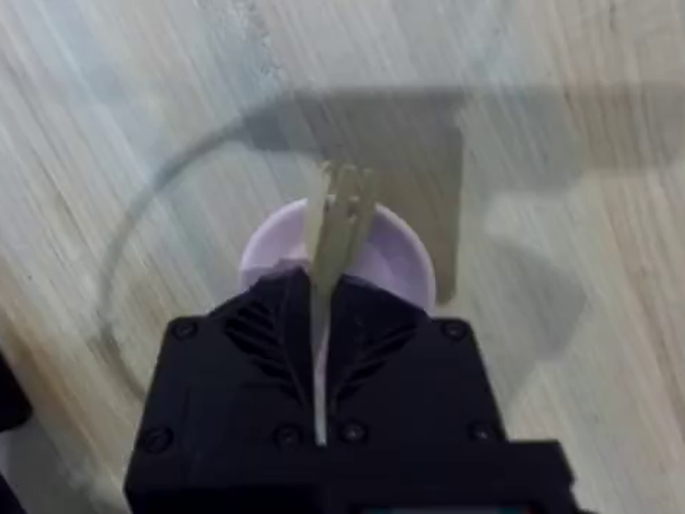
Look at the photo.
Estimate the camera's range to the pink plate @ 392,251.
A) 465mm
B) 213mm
B
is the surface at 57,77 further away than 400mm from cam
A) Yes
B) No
B
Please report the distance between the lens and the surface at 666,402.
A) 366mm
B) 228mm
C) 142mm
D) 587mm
B
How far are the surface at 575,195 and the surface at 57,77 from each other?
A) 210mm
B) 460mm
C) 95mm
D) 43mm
A
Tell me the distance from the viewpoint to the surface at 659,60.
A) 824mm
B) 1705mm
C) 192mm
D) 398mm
C
